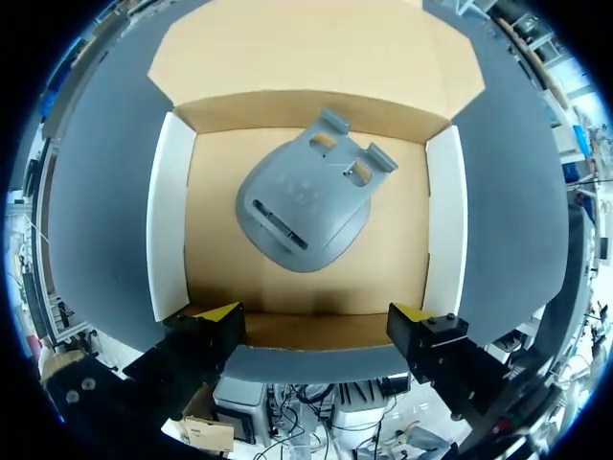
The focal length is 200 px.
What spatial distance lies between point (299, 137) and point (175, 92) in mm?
102

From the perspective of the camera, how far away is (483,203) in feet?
0.48

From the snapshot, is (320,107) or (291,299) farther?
(291,299)

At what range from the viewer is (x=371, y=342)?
110 mm

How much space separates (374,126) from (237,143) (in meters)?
0.10

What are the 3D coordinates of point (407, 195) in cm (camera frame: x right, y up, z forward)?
(7.0, 3.1, 14.0)

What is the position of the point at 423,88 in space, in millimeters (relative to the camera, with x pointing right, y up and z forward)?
(75, 103, 96)

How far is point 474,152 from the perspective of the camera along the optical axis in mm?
144

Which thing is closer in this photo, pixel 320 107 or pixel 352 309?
pixel 320 107

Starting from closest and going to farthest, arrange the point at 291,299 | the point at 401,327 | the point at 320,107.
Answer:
the point at 401,327 → the point at 320,107 → the point at 291,299

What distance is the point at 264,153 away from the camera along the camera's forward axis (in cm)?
13.4

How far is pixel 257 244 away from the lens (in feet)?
0.44

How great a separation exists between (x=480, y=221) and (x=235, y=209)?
0.22 meters

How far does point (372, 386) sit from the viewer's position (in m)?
0.76

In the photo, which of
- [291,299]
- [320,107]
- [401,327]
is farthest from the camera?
[291,299]

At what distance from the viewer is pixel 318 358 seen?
14.1cm

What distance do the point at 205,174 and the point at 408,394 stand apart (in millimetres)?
1579

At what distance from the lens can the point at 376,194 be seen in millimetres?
139

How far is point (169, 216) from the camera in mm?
112

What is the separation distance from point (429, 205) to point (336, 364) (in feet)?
0.49

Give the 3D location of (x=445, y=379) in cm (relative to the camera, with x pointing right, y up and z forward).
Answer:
(4.4, -4.8, 4.4)

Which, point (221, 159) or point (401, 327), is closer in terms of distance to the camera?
point (401, 327)

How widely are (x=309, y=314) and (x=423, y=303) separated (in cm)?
9.5
